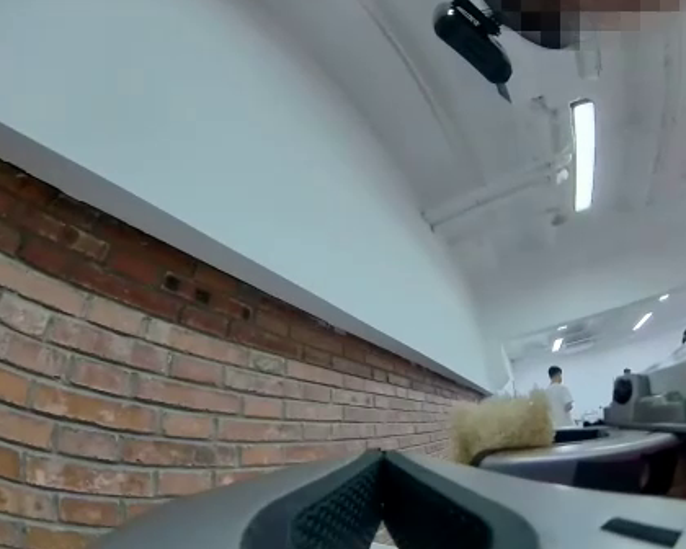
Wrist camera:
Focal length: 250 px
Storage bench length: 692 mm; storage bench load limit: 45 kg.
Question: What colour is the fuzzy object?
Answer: Pale yellow-beige

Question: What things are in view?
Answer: There is a brick wall, a white upper wall, ceiling lights, a fuzzy beige object, a person in the background and dark gripper jaws.

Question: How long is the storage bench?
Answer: The storage bench is 692 mm long.

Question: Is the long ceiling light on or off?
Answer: The long ceiling light is on.

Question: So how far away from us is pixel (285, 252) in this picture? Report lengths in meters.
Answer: 0.7 m

